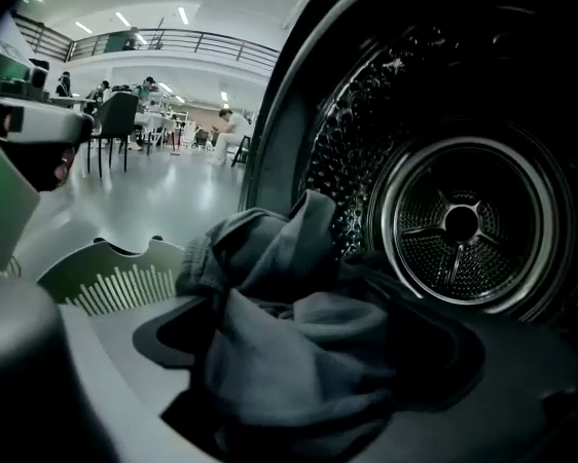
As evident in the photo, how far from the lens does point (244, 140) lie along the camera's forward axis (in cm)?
264.8

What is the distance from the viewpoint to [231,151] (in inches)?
133.10

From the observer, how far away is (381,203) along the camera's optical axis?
47.0 cm

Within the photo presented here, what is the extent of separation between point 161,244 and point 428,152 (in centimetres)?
71.0

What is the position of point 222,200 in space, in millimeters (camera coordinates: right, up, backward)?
(-602, 278, -1328)

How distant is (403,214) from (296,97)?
0.47m

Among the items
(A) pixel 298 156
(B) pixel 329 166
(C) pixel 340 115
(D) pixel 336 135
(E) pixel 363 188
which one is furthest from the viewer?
(E) pixel 363 188

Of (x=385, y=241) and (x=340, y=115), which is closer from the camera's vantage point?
(x=340, y=115)

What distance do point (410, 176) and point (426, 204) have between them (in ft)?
0.34

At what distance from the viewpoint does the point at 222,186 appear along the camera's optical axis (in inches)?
65.16

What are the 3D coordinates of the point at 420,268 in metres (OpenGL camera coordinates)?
(0.391, -0.116, -0.377)

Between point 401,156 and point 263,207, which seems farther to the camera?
point 401,156

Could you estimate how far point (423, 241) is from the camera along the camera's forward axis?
1.230 ft

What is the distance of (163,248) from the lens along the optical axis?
25.2 centimetres

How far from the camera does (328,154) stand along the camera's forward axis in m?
0.37

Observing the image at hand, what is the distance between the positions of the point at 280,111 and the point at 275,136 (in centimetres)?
3.8

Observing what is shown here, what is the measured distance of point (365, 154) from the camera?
398 millimetres

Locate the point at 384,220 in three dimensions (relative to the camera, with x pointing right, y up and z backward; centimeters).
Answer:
(32.1, 3.3, -47.2)

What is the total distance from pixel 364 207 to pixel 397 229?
0.14 meters

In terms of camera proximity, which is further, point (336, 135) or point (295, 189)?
point (336, 135)

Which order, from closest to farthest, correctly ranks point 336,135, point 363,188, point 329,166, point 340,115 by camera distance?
point 340,115 → point 336,135 → point 329,166 → point 363,188

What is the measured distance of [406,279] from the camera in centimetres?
40.9

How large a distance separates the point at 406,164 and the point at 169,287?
71.7cm
